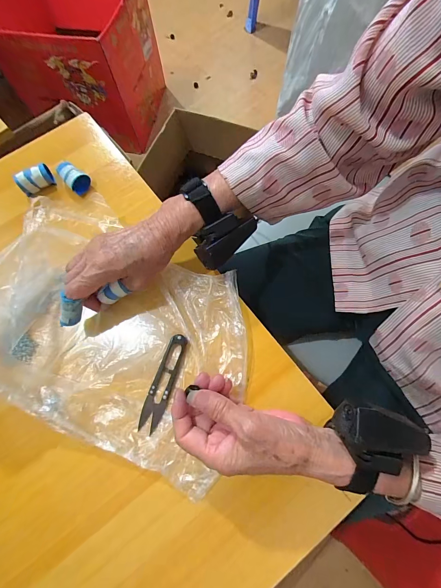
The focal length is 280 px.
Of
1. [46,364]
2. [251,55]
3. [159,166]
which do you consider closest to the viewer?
[46,364]

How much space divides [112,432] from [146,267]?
17.0cm

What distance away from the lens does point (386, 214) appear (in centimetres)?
31.0

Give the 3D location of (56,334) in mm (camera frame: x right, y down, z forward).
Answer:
(-187, 47, 319)

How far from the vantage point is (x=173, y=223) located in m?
0.278

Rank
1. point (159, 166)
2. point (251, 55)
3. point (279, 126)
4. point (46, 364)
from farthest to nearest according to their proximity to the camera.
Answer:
point (251, 55) > point (159, 166) > point (46, 364) > point (279, 126)

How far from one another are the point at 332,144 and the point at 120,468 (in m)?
0.378

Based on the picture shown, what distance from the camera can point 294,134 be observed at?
0.865 ft

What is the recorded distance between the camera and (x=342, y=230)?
37.0cm

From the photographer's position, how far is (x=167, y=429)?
0.926ft

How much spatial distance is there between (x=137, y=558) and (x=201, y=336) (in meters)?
0.212

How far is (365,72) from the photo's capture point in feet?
0.715

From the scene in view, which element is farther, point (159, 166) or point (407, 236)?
point (159, 166)

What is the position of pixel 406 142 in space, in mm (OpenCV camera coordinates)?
(155, -127, 234)

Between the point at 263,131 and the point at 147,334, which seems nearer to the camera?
the point at 263,131

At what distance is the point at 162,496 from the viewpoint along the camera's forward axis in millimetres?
272

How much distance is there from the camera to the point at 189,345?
310 millimetres

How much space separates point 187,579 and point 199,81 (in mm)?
1411

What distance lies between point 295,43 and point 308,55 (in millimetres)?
43

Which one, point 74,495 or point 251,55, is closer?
point 74,495

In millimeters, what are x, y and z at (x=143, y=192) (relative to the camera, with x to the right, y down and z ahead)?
(-102, -135, 374)

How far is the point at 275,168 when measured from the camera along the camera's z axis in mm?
271

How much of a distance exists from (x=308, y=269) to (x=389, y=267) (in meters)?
0.097
